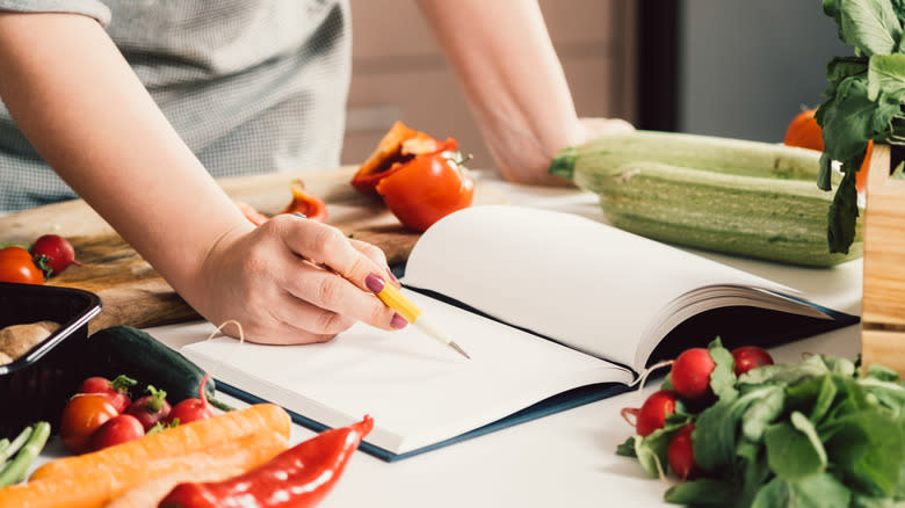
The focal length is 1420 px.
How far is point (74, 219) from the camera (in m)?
1.167
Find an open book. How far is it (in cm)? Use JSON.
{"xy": [515, 331], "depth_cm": 85.5}
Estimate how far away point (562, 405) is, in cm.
76.2
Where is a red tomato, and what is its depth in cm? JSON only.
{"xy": [427, 190], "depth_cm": 112.3}
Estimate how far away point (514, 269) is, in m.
0.905
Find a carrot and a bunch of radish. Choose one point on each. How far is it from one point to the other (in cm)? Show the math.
Carrot: pixel (172, 441), depth ≈ 67.7 cm
Bunch of radish: pixel (688, 400), depth ≈ 69.2 cm
Difference across the image ≈ 24.9 cm
Depth difference = 69.2 − 67.7 = 1.5 cm
Straight-line distance = √(difference across the image² + depth difference²) = √(24.9² + 1.5²) = 24.9 cm
